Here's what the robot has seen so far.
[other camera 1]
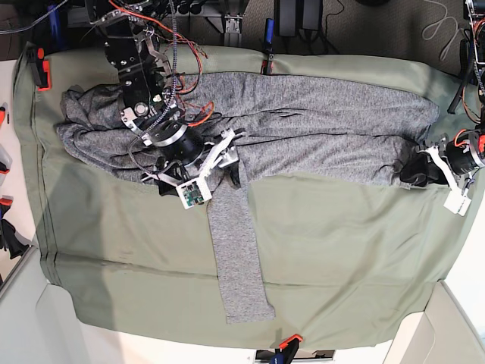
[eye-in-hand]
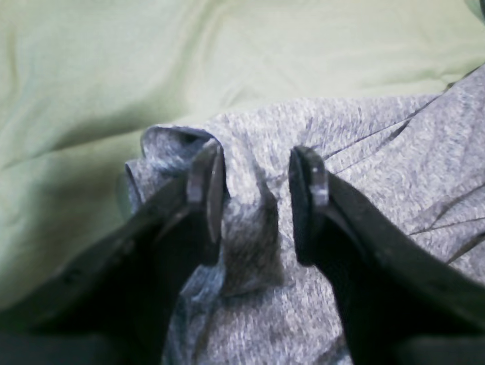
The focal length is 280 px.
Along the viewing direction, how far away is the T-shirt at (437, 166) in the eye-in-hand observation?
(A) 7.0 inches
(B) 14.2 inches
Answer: (A) 7.0 inches
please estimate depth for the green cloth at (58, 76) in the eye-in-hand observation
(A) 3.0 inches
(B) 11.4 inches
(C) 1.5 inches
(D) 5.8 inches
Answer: (D) 5.8 inches
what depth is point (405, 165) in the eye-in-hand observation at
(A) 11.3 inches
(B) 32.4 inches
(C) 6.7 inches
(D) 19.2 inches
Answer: (C) 6.7 inches
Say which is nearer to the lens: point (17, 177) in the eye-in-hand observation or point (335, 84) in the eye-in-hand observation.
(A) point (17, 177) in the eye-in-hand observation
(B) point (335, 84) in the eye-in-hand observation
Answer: (A) point (17, 177) in the eye-in-hand observation
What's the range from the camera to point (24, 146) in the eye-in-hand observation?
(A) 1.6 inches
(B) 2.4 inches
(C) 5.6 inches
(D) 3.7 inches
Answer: (C) 5.6 inches
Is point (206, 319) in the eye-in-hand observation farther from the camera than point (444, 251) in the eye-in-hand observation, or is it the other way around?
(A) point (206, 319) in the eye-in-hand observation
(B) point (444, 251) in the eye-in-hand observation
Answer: (B) point (444, 251) in the eye-in-hand observation
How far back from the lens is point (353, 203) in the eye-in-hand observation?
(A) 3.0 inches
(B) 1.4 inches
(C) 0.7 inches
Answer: (A) 3.0 inches
